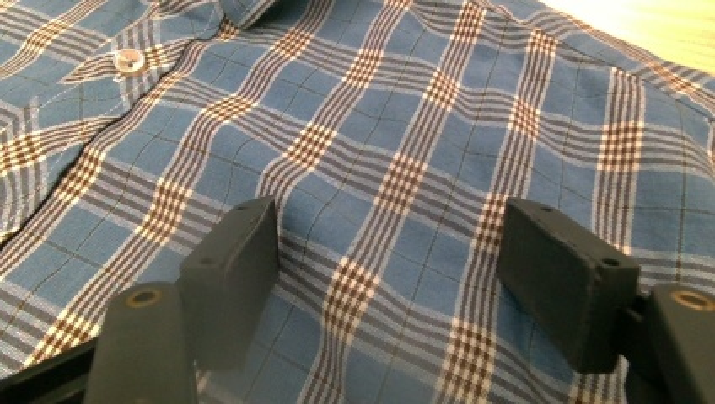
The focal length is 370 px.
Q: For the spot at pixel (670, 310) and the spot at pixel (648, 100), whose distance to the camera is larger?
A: The farther one is the spot at pixel (648, 100).
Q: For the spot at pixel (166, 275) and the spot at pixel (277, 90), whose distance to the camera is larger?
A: The farther one is the spot at pixel (277, 90).
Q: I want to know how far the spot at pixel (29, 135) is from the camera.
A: About 4.9 inches.
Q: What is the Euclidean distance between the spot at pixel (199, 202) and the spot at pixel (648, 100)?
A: Approximately 6.2 inches.
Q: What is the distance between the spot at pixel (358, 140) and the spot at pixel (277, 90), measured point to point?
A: Somewhere around 1.8 inches.
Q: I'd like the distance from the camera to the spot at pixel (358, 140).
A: Roughly 4.9 inches from the viewpoint.
